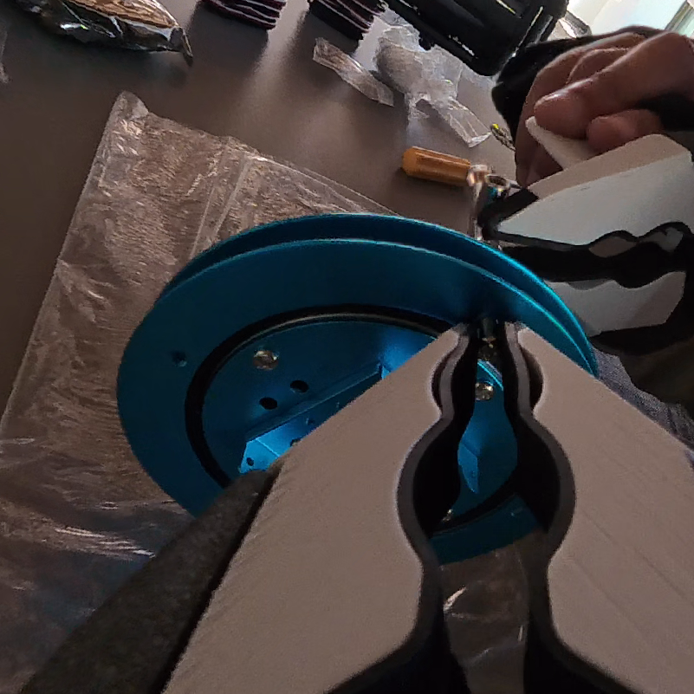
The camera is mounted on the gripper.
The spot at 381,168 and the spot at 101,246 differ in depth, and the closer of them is the spot at 101,246.
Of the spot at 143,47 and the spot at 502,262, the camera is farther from the spot at 143,47.
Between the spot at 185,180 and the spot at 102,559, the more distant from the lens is the spot at 185,180.
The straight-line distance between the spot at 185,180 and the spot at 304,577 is 27.9 cm.
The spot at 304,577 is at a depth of 7.9 cm.
